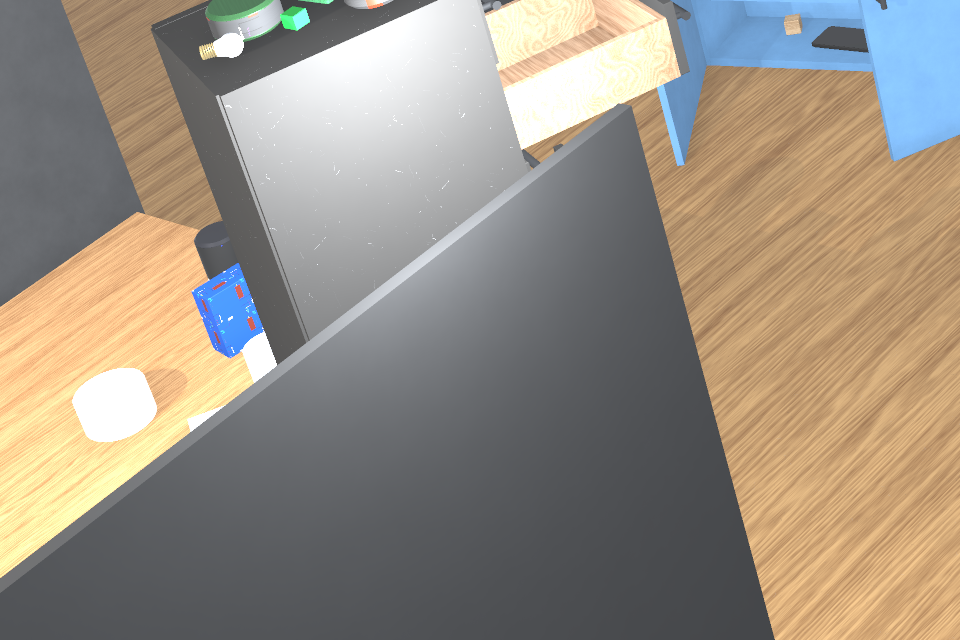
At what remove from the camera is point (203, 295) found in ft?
10.963

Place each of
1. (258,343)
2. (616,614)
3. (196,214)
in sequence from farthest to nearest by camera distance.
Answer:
(196,214) > (258,343) > (616,614)

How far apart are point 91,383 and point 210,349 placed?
0.180 meters

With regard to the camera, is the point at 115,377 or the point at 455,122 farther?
the point at 115,377

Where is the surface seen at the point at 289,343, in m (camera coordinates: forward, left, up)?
(2.967, 0.228, -0.028)

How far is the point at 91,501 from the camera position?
10.406ft

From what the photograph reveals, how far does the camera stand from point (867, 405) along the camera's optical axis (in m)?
3.976

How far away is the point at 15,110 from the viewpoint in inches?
143.06

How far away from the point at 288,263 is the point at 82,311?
893mm

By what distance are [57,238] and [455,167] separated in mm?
1092

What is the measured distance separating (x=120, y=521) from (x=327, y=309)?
47.3cm

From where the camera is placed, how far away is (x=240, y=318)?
336.9cm

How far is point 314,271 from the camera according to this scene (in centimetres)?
280.9

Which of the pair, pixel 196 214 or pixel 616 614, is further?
pixel 196 214

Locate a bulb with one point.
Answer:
(223, 47)

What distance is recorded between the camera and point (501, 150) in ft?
9.331

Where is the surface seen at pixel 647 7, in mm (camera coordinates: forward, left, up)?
(2928, -198, 369)

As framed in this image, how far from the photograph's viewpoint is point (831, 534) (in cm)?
372.7
